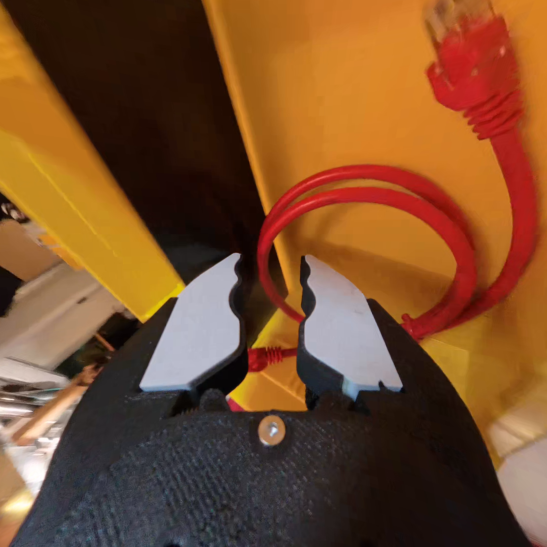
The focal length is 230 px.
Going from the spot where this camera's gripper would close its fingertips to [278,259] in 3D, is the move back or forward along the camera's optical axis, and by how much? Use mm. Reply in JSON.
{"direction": "forward", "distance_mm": 41}

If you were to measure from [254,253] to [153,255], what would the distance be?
13.5 centimetres

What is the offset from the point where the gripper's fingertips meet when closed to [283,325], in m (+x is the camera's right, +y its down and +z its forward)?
(0.009, 0.052, 0.045)

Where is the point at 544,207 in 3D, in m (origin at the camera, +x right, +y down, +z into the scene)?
(0.092, -0.023, 0.078)

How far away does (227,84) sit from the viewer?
0.378 ft

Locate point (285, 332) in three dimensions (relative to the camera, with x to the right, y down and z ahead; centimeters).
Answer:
(1.0, 4.7, 18.3)

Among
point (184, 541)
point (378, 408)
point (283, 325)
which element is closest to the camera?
point (184, 541)

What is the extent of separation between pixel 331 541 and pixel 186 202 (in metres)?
0.12

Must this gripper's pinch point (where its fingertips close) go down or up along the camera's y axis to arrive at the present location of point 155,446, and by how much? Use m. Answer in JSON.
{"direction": "down", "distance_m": 0.045}

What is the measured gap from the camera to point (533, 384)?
0.08 meters

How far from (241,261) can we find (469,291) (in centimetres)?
10.6

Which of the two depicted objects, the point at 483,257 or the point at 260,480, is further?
the point at 483,257

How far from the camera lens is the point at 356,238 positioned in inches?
5.27

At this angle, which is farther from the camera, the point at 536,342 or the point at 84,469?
the point at 536,342

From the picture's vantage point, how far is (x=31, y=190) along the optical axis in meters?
0.17

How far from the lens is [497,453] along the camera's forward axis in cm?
10.2

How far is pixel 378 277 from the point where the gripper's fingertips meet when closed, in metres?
0.07

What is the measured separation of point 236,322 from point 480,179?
0.338ft

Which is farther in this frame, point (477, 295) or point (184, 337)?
point (477, 295)

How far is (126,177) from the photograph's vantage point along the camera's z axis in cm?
9.1

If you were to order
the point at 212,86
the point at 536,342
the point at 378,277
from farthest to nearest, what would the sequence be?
the point at 378,277, the point at 212,86, the point at 536,342

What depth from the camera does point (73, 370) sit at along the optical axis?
4.80 meters

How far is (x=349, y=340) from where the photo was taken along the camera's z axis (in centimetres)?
7.6

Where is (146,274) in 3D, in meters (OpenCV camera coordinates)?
(-0.133, 0.001, 0.241)

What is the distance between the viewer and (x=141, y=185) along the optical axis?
9.6 centimetres

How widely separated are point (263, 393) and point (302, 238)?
0.11m
